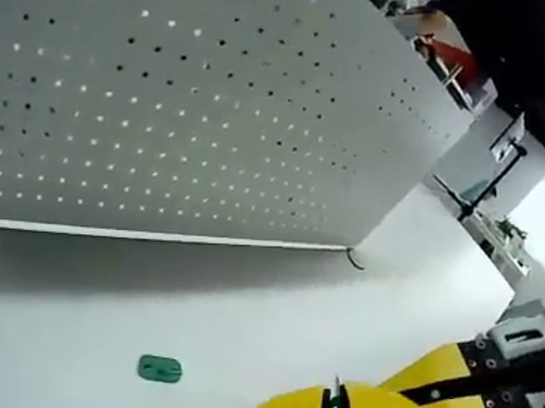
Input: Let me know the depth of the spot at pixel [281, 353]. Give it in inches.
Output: 14.2 in.
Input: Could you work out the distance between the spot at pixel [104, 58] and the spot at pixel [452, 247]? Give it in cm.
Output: 139.0 cm.
